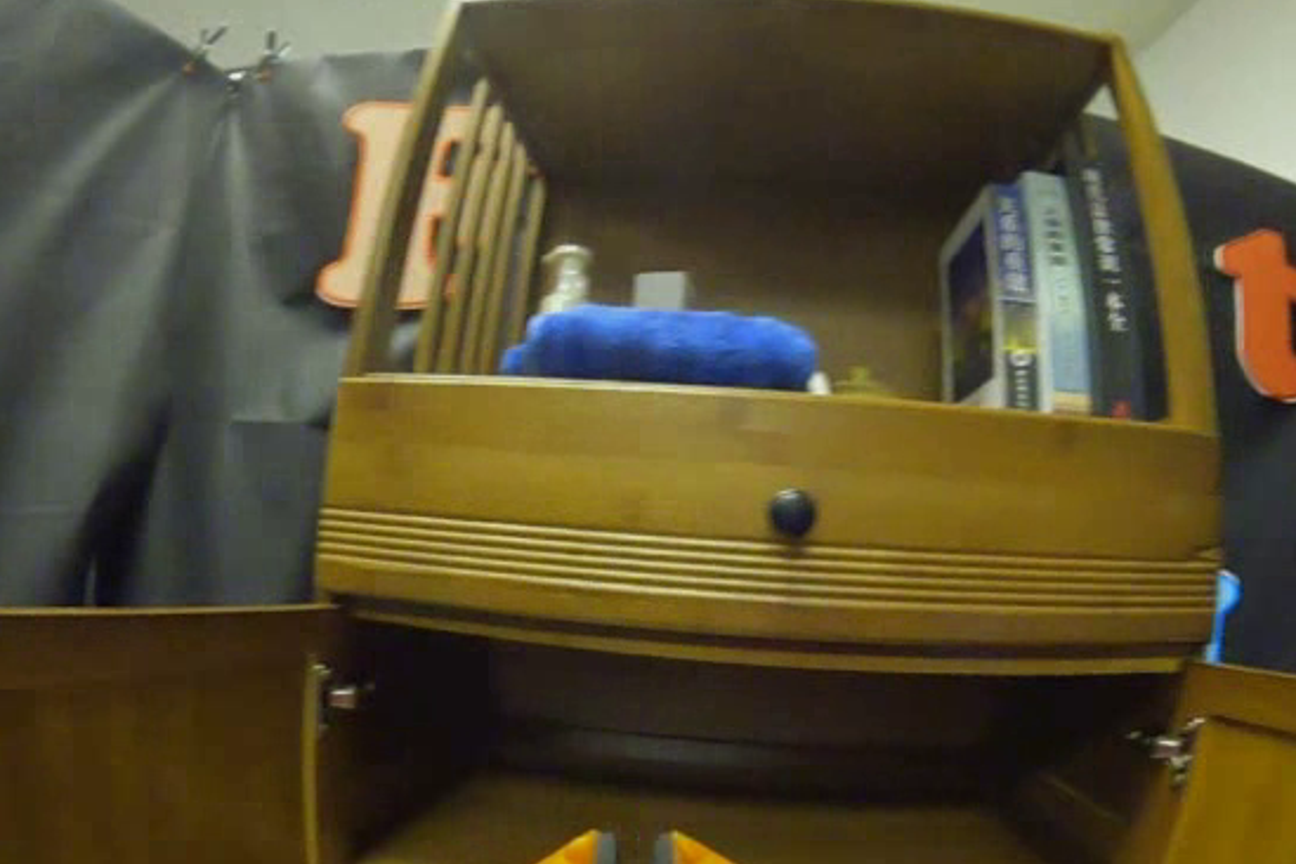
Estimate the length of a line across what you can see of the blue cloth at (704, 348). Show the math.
Actual span ≈ 17.8 cm
Edge pixels: (524, 338), (818, 355)
Span in the image = √((818 − 524)² + (355 − 338)²) = 294 px
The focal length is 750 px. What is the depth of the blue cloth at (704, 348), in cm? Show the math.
Depth = focal length × actual span / span in the image = 750 × 17.8 / 294 = 45.4 cm
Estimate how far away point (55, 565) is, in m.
0.58
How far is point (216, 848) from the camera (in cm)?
30.3
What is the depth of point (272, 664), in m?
0.37
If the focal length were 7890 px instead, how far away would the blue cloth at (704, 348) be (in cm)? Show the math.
Depth = focal length × actual span / span in the image = 7890 × 17.8 / 294 = 477.7 cm
